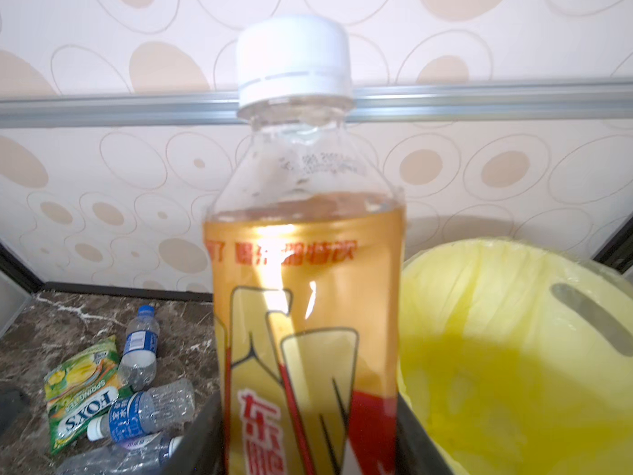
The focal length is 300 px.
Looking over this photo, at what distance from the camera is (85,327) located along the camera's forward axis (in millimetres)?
651

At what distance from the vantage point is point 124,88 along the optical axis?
15.38 inches

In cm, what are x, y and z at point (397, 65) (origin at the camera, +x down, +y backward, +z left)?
(-18.2, -34.3, -9.2)

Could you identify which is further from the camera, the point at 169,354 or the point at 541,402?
the point at 169,354

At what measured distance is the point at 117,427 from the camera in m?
0.47

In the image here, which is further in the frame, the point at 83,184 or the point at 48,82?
the point at 83,184

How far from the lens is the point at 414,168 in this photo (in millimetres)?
440

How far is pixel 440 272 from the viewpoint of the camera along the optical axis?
429 mm

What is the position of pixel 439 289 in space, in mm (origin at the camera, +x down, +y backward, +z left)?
(70, -449, -178)

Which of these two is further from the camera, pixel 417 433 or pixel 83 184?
pixel 83 184

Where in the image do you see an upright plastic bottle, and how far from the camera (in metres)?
(304, 293), 0.060 metres

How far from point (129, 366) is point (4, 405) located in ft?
1.44

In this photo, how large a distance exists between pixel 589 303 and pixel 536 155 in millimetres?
180

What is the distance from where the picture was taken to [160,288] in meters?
0.73

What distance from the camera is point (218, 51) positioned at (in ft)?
1.15

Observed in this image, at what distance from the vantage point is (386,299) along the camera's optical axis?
6.6cm

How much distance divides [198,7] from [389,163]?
0.29m

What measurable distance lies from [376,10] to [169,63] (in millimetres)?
248

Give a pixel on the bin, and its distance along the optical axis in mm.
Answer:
(576,387), 376 mm
